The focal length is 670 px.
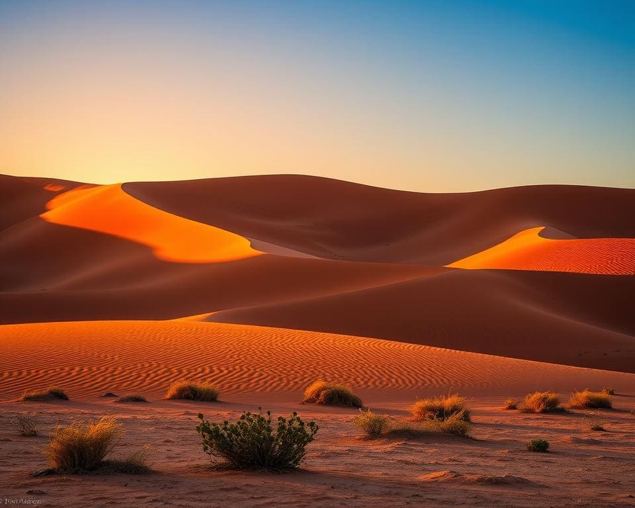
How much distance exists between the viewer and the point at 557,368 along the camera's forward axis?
63.0 ft

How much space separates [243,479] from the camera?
19.8 ft

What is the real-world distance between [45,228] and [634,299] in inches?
1866

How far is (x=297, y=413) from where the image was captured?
1177cm

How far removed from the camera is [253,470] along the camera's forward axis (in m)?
6.40

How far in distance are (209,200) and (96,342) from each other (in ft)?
197

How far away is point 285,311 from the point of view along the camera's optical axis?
29.3 m

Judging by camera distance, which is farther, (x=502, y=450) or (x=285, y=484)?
(x=502, y=450)

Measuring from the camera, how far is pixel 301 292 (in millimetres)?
35312

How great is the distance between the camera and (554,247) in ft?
141

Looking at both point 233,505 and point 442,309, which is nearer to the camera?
point 233,505

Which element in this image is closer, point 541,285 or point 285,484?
point 285,484

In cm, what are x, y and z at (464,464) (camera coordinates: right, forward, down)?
(162, 741, 232)

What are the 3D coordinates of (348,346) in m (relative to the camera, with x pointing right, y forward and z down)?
(0.91, 19.81, 2.74)

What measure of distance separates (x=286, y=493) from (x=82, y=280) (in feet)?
136

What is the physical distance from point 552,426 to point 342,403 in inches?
155

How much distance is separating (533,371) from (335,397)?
25.5 feet

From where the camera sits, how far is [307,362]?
1730cm

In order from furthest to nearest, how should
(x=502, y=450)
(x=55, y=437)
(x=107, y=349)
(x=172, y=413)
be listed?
(x=107, y=349)
(x=172, y=413)
(x=502, y=450)
(x=55, y=437)

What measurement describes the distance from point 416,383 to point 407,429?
22.6 ft

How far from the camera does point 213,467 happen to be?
6.50 metres

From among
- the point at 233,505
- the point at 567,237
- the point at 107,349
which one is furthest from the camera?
the point at 567,237

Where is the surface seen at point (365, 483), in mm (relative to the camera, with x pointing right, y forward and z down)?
(436, 6098, 2088)
